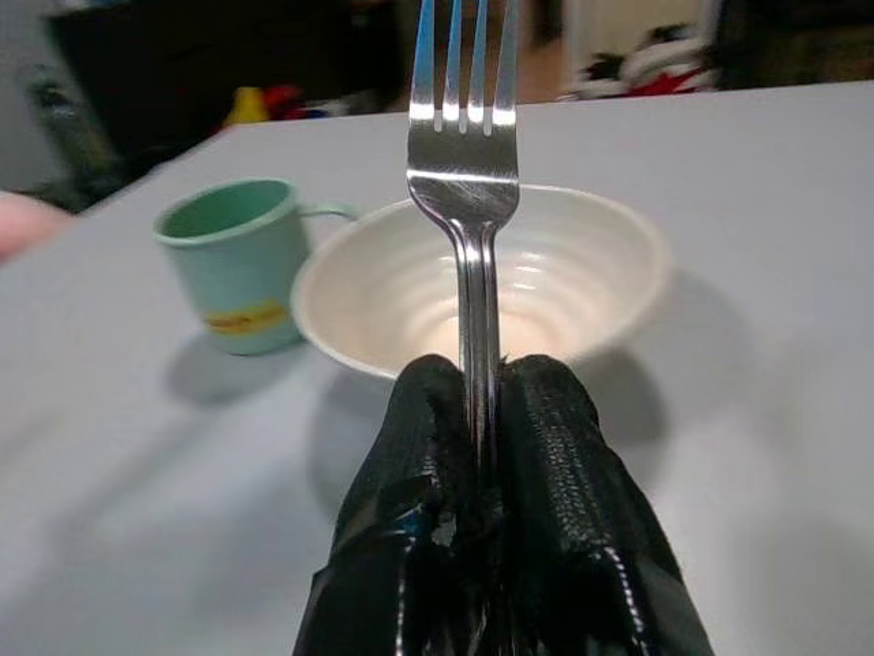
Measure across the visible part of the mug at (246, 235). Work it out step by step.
True size ≈ 9.4 cm
Edges: (207, 328), (270, 180)
Apparent size = √((270 - 207)² + (328 - 180)²) = 161 px
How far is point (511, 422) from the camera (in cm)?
7.9
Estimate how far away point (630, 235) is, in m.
0.253
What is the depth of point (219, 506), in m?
0.239
